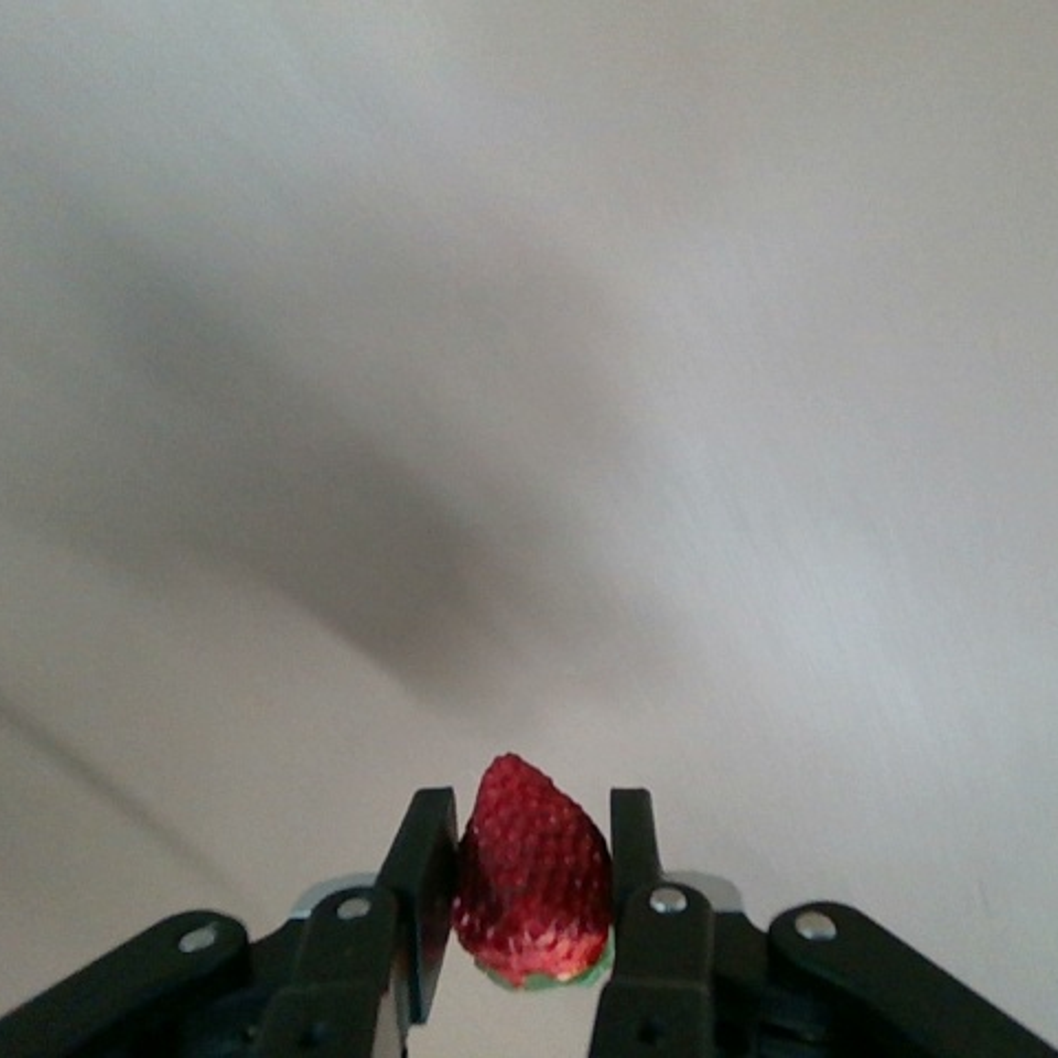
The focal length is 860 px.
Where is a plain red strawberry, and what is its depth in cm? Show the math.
Location: (532, 913)
Edge pixels: (531, 765), (531, 984)
Apparent size = 984 − 765 = 219 px
Physical size ≈ 3.6 cm
Depth = focal length × physical size ÷ apparent size = 860 × 3.6 ÷ 219 = 14.1 cm
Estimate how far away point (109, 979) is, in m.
0.103
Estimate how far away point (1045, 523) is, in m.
0.242
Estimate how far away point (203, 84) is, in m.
0.218
